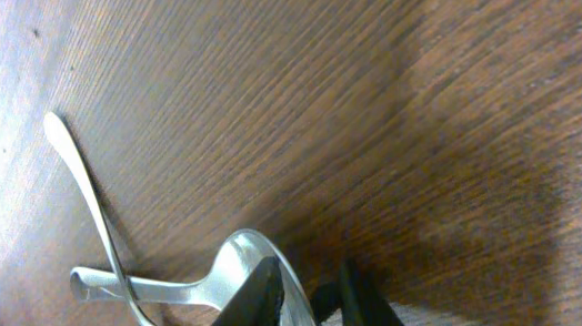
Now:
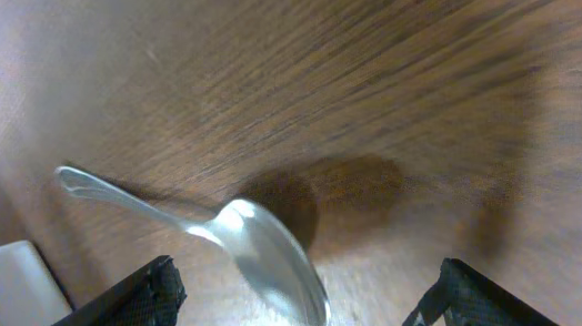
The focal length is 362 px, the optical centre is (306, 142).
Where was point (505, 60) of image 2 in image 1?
[301, 226]
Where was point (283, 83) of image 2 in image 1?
[179, 234]
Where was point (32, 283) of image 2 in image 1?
out of view
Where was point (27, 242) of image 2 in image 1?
out of view
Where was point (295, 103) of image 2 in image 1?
[187, 250]
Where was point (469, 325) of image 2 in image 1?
on the gripper
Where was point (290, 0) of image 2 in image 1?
[177, 173]
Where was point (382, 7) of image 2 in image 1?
[228, 182]
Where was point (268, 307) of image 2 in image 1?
out of view
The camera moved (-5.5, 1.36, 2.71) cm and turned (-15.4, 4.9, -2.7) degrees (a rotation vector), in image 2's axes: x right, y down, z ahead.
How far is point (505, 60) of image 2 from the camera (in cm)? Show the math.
Match in image 1: (301, 226)
Lens distortion: small
With the camera's turn undone = (301, 226) rotated by (15.4, -4.9, 2.7) degrees = (269, 126)
Disparity in x = 269 - 505 = -236 px
Pixels from centre = 269 - 306 = -37 px
Depth = (focal length * move right - pixels from centre * move ahead) / disparity = (362 * (-5.5) - (-37) * 2.71) / (-236) = (-1991 - (-100.27)) / (-236) = -1890.73 / (-236) = 8.0 cm
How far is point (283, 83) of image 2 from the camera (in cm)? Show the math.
Match in image 1: (179, 234)
Lens distortion: small
With the camera's turn undone = (179, 234) rotated by (15.4, -4.9, 2.7) degrees = (145, 129)
Disparity in x = 145 - 283 = -138 px
Pixels from centre = 145 - 306 = -161 px
Depth = (focal length * move right - pixels from centre * move ahead) / disparity = (362 * (-5.5) - (-161) * 2.71) / (-138) = (-1991 - (-436.31)) / (-138) = -1554.69 / (-138) = 11.3 cm
